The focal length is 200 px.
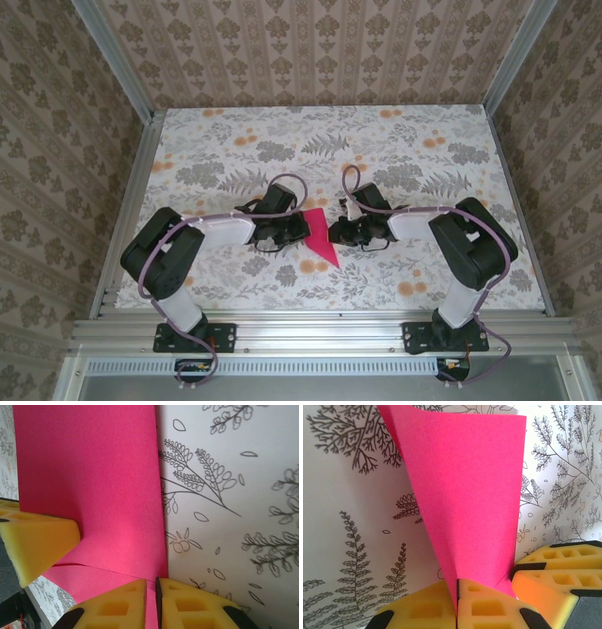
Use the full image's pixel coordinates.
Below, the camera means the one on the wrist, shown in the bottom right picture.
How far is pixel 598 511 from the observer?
0.711 feet

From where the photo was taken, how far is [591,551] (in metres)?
0.14

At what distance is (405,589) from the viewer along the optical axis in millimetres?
94

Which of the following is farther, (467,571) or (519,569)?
(519,569)

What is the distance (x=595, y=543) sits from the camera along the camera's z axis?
0.472 ft

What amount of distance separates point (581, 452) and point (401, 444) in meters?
0.16

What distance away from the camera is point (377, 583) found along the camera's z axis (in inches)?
3.33

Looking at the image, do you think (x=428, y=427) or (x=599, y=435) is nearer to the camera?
(x=428, y=427)

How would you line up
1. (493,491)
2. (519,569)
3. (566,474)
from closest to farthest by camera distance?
(493,491)
(519,569)
(566,474)

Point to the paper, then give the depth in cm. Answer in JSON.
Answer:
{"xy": [466, 491], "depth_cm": 9.4}

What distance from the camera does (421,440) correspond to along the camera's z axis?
0.236 ft

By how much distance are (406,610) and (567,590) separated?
8.8cm

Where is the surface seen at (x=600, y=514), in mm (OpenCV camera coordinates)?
(171, -3, 222)

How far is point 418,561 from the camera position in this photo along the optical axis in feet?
0.31

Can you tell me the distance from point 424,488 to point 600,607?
0.11 m

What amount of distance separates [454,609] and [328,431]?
7.1 cm

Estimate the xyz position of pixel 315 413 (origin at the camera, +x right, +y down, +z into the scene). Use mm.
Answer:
(-42, -32, 59)

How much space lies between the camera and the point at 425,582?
10.0cm
